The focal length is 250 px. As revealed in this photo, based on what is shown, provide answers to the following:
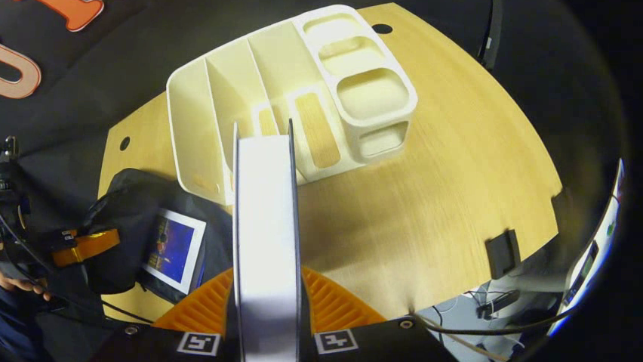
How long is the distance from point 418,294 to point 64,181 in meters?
1.333

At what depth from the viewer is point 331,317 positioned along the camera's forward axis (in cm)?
9.2

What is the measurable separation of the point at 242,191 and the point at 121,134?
32.39 inches

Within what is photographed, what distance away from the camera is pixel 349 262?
0.359m

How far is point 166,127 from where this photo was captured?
557 mm

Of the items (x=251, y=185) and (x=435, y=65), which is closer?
(x=251, y=185)

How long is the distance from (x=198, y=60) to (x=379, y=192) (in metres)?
0.398

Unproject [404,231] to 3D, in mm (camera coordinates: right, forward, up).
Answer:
(133, 358, -87)

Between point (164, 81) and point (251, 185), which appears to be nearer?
point (251, 185)

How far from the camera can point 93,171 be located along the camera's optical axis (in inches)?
28.09

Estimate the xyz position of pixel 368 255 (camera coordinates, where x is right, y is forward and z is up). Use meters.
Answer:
(0.077, 0.357, -0.127)

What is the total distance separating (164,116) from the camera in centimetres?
57.5

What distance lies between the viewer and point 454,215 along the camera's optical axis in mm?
349

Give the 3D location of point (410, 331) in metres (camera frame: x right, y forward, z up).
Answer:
(0.038, 0.070, -0.062)

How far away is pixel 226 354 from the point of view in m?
0.060

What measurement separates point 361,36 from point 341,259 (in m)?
0.381

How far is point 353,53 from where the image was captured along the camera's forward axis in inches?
12.32

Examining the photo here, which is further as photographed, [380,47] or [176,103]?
[176,103]

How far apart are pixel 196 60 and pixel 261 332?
44.9cm

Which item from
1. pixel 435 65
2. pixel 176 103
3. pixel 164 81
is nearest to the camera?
pixel 176 103

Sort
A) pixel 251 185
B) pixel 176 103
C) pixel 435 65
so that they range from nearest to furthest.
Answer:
pixel 251 185 < pixel 176 103 < pixel 435 65

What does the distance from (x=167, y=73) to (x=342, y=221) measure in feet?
2.137

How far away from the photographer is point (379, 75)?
0.297 m
